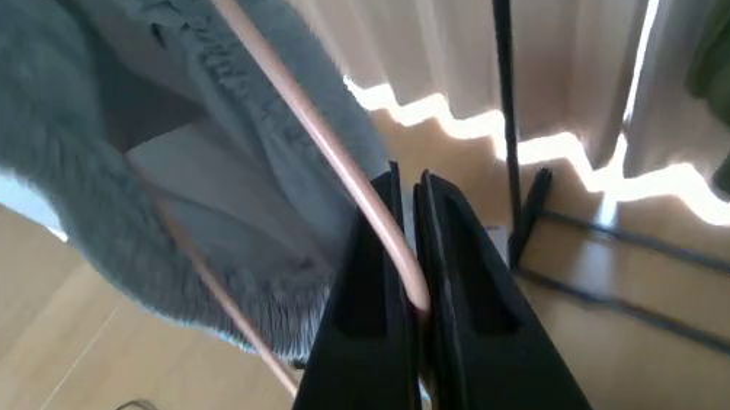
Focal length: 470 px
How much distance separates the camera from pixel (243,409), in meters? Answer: 1.13 meters, roughly.
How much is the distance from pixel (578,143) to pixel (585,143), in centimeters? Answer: Close to 4 centimeters.
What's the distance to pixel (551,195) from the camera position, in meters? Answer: About 1.13 meters.
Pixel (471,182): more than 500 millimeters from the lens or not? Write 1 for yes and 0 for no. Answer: 1
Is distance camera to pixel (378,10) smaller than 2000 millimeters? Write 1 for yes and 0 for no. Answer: 1
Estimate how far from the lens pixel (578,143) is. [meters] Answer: Estimated at 1.12 meters.
